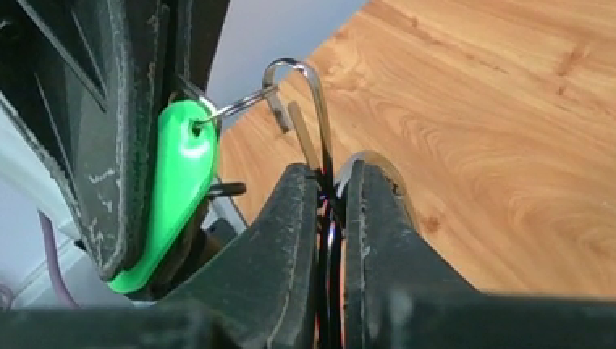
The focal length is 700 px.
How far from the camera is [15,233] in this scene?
2.676 ft

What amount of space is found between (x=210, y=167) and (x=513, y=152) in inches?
15.92

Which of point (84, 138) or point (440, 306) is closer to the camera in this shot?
point (440, 306)

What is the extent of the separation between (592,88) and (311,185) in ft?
1.409

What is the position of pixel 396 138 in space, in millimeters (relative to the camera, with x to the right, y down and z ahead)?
(78, -32, 601)

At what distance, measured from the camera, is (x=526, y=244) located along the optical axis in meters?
0.449

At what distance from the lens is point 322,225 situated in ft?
0.352

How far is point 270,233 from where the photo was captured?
103mm

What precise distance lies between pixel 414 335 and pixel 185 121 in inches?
4.53

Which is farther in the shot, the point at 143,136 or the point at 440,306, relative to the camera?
the point at 143,136

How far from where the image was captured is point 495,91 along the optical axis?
22.06 inches

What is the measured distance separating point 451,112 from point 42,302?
0.500m

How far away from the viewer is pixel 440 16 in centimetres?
67.9

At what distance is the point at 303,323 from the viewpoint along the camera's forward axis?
0.070 metres

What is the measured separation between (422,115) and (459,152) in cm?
6.9

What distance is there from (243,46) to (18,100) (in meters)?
0.662

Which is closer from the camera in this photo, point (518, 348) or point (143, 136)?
point (518, 348)

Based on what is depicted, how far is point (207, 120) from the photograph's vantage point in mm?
141

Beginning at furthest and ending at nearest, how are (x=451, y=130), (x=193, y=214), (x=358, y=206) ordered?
(x=451, y=130) → (x=193, y=214) → (x=358, y=206)

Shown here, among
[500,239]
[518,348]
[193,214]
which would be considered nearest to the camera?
[518,348]

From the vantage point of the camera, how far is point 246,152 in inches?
29.19

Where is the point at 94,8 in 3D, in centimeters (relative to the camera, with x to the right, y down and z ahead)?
(-5.0, -3.9, 16.1)

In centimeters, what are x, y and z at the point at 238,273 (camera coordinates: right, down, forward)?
(-0.8, 1.2, 8.8)
